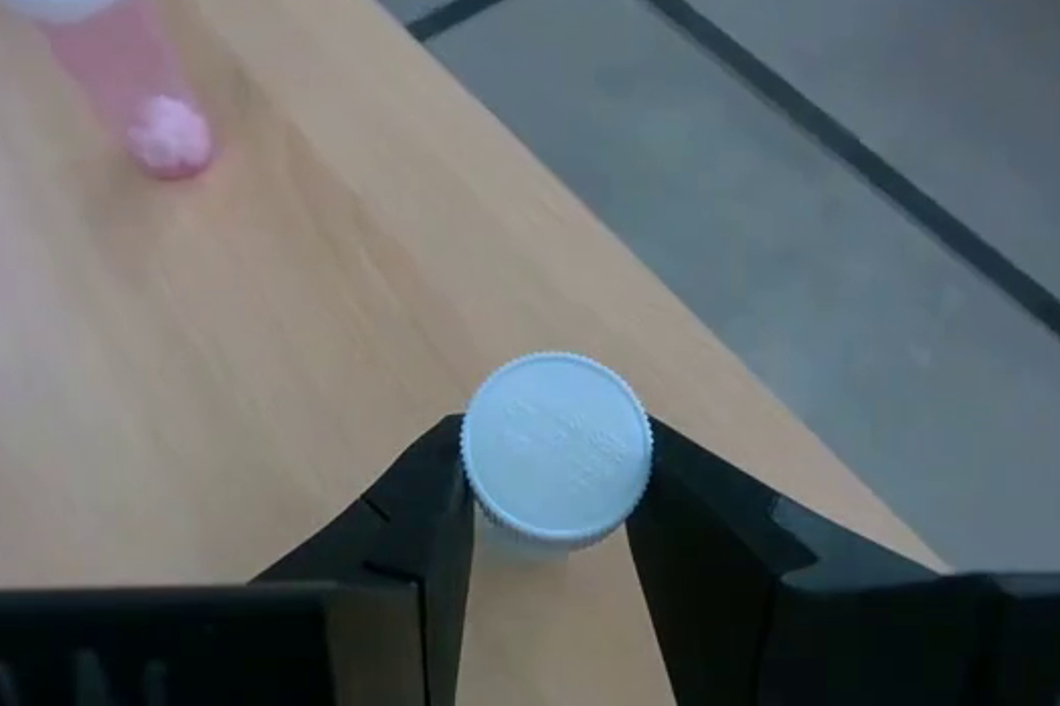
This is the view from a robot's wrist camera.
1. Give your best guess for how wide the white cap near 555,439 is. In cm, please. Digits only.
2.6
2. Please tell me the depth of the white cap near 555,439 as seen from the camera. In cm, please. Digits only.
9.1
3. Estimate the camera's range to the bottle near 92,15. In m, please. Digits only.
0.132
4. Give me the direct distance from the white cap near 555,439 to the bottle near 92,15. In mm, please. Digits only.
127
